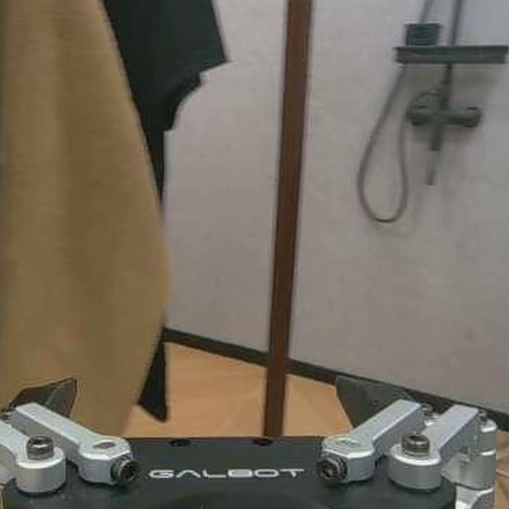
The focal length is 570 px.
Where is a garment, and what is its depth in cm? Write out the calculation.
Position in the image: (77, 273)
Edge pixels: (1, 172), (151, 170)
Size in pixels = √((151 − 1)² + (172 − 170)²) = 150 px
Actual size ≈ 12.5 cm
Distance = focal length × actual size ÷ size in pixels = 570 × 12.5 ÷ 150 = 47.5 cm
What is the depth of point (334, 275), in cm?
188.3
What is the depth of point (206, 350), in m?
2.196
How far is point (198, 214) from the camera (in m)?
2.076
